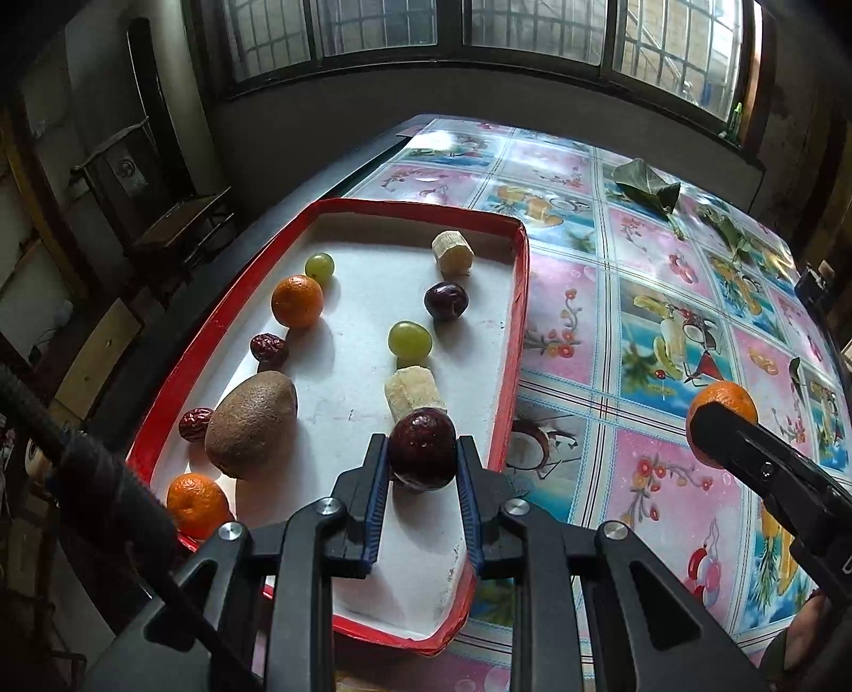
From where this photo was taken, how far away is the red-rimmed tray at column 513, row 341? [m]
Approximately 0.185 metres

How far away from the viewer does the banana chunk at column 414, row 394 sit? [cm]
Approximately 16.0 centimetres

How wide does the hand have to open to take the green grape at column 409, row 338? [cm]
Approximately 2.6 centimetres

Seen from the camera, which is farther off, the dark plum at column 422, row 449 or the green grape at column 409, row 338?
The green grape

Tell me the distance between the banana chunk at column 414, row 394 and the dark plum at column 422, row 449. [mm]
Approximately 53 millimetres

